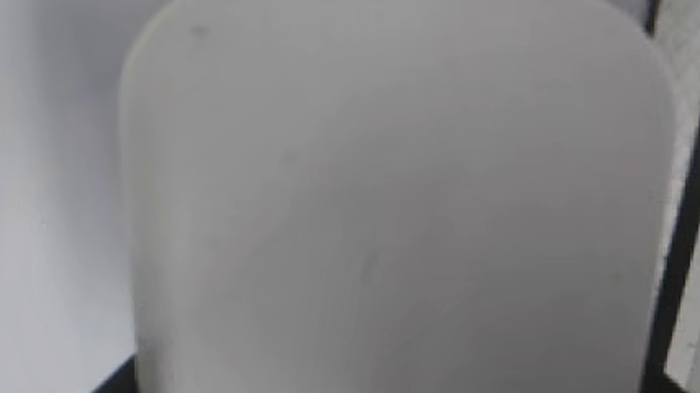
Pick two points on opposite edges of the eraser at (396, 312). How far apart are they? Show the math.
Actual size ≈ 6.0 cm
Opposite edges: (135, 312), (651, 312)
Apparent size = 651 - 135 = 516 px
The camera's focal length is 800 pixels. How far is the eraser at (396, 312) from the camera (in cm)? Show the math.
Depth = focal length · actual size / apparent size = 800 · 6.0 / 516 = 9.3 cm
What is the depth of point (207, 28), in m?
0.084
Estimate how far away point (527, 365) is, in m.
0.093
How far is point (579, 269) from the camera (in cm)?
9.1
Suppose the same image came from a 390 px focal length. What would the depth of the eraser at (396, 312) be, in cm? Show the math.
Depth = focal length · actual size / apparent size = 390 · 6.0 / 516 = 4.5 cm
